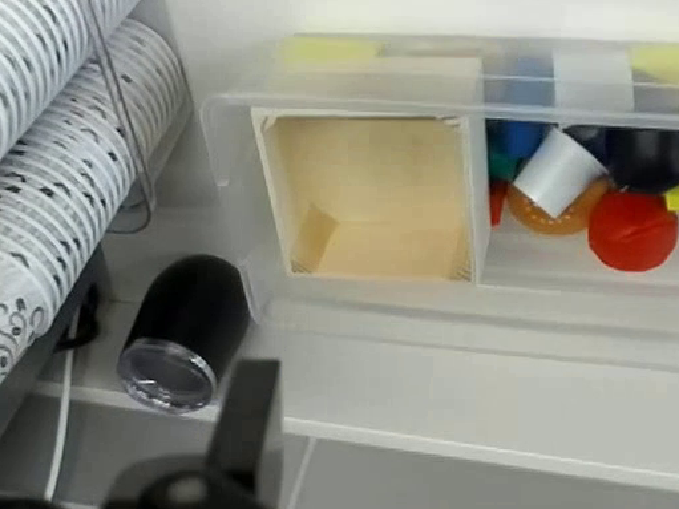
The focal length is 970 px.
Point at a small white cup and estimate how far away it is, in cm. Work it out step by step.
Location: (564, 166)
Endpoints: (533, 203), (582, 146)
Size in the image = √((582 − 533)² + (203 − 146)²) = 75 px
Actual size ≈ 4.6 cm
Depth = focal length × actual size ÷ size in the image = 970 × 4.6 ÷ 75 = 59.5 cm
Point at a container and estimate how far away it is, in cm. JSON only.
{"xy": [540, 297], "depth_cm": 77.1}
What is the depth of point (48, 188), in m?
0.56
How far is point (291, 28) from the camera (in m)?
0.64
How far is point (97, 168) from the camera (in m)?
0.59
